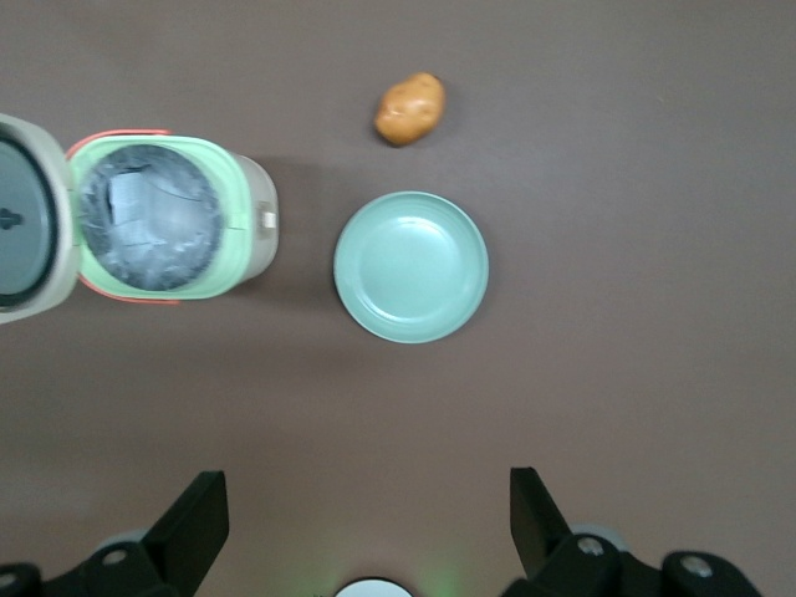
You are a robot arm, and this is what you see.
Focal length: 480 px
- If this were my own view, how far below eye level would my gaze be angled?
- 80°
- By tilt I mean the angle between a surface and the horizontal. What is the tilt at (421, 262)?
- 1°
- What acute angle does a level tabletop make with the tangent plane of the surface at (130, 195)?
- 3°
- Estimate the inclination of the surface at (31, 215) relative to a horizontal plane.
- 42°
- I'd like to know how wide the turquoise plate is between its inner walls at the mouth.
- 7 in
